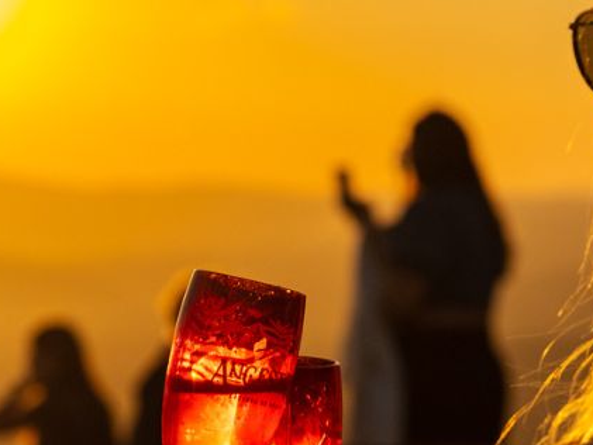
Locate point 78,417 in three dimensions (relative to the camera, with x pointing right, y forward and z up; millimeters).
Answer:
(-1042, 9065, -939)

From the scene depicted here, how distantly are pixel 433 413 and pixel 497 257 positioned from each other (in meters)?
0.69

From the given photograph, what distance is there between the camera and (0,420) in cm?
973

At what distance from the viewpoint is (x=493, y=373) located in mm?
7385

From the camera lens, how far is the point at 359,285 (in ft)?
27.8

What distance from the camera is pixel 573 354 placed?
2.46 metres

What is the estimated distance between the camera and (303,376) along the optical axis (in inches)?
72.9

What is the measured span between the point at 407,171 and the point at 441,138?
1.08 feet

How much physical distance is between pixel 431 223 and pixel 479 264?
25 cm

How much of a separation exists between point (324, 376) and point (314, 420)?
0.17 ft

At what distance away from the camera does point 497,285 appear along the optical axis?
7.38 metres

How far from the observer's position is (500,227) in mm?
7384

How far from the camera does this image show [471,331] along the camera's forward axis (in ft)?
24.1

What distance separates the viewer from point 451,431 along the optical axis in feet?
24.3

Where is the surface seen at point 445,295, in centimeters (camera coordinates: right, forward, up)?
(59, 729, -28)

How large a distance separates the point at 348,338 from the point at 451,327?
133 cm

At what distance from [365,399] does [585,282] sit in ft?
20.3

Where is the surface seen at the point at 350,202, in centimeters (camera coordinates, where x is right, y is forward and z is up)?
(23, 804, 9)
